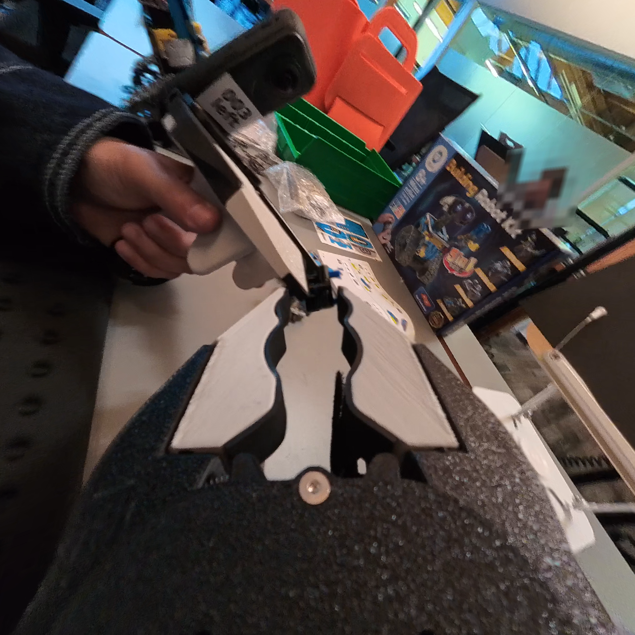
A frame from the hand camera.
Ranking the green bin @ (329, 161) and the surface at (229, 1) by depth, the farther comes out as the surface at (229, 1).
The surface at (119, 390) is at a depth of 0.18 m.
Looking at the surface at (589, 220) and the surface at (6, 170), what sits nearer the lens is the surface at (6, 170).
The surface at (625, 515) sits 1.29 m from the camera.
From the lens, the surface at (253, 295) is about 0.31 m away.
